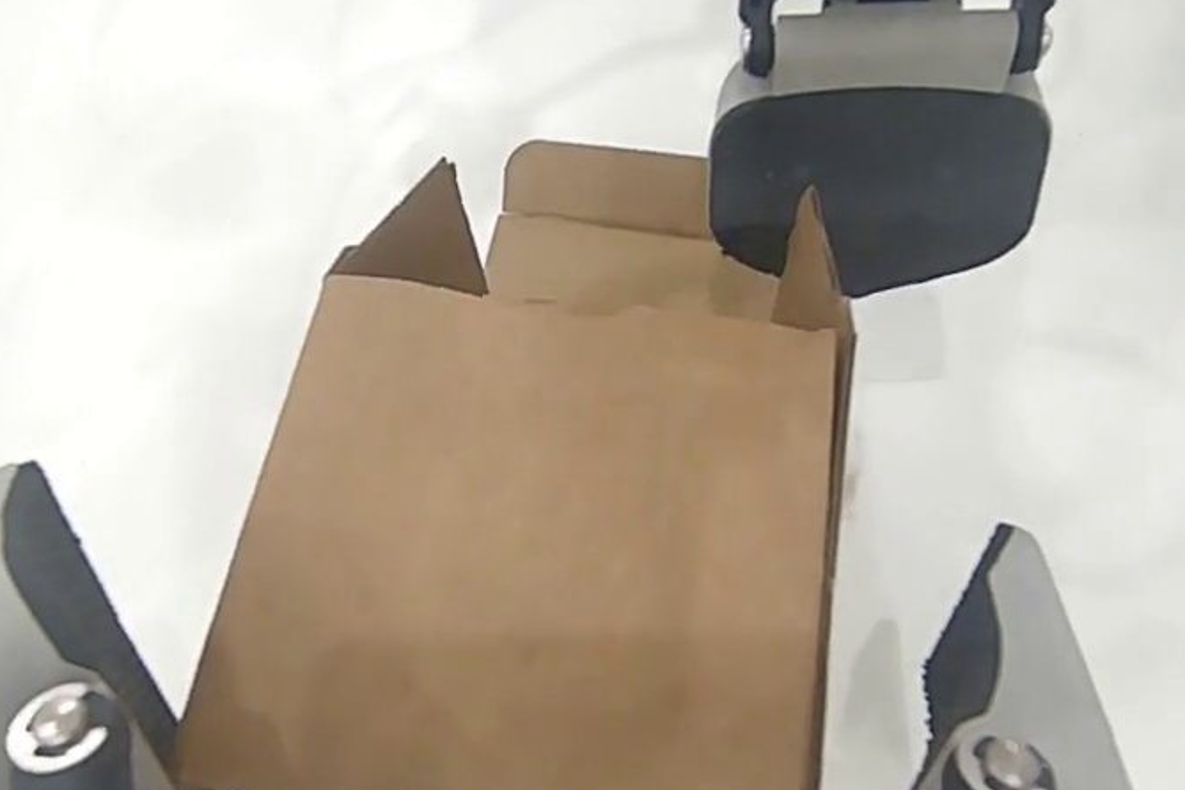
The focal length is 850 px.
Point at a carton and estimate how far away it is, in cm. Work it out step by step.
Location: (545, 567)
Opposite edges: (271, 439), (834, 556)
Size in the image = sqrt((834 - 271)^2 + (556 - 439)^2) = 575 px
True size ≈ 7.6 cm
Depth = focal length * true size / size in the image = 850 * 7.6 / 575 = 11.2 cm
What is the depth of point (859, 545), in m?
0.194
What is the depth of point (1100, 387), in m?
0.204
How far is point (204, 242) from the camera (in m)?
0.246
